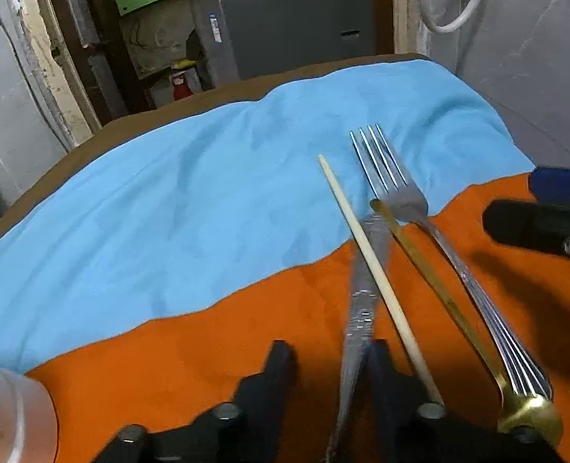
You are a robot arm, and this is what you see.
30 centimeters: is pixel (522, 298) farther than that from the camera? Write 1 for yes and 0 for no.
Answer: 0
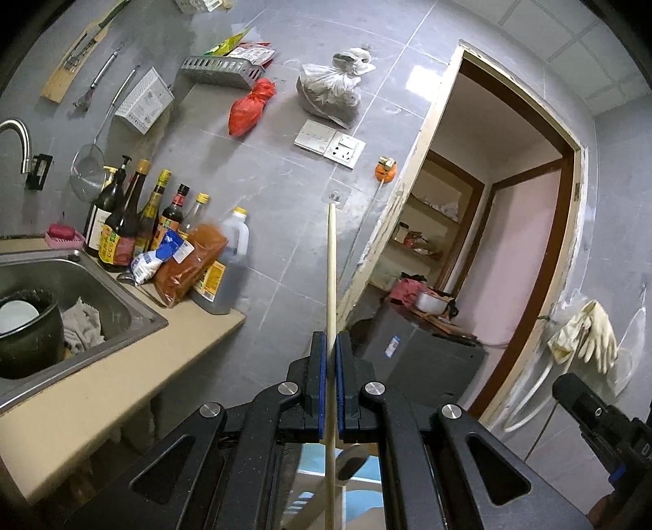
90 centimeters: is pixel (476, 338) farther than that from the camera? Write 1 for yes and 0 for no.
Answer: 1
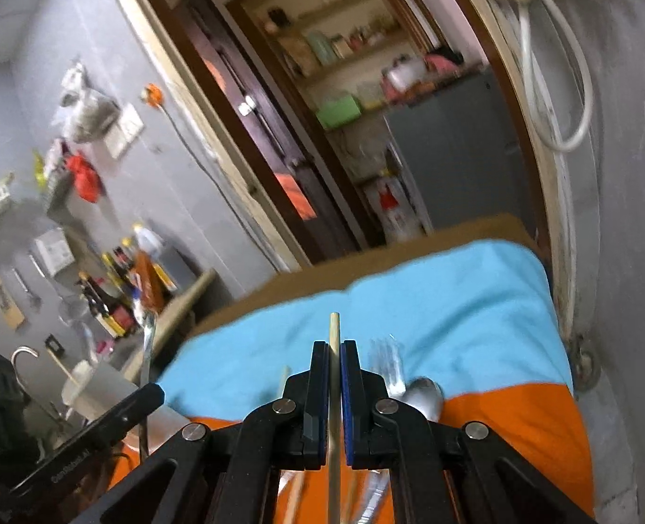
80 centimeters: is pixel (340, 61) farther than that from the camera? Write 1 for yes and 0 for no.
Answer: 1
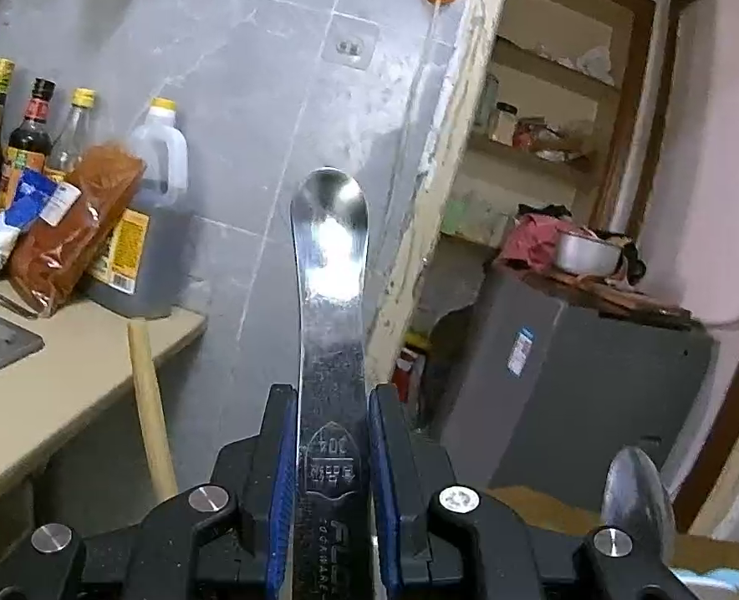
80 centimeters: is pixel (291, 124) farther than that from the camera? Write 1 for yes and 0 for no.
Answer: 0
